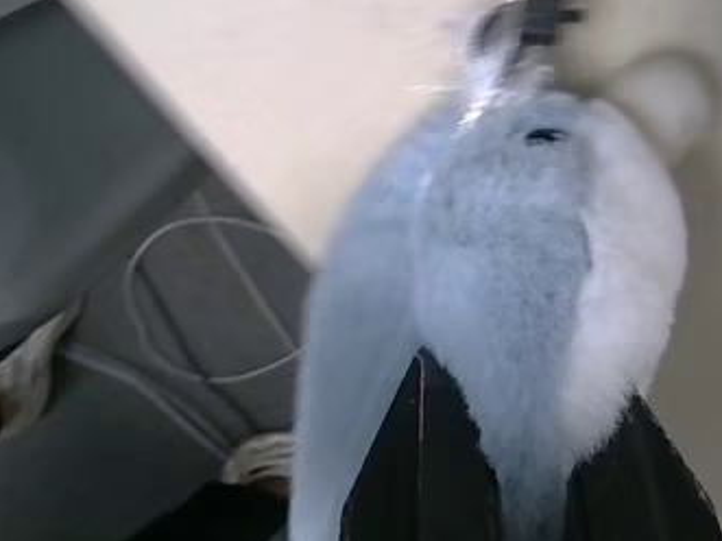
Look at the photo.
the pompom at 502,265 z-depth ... 0.112 m
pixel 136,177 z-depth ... 0.308 m
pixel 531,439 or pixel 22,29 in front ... Pixel 531,439
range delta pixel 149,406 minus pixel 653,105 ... 0.911 m
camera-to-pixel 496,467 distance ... 0.101 m
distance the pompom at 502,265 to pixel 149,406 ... 0.965 m
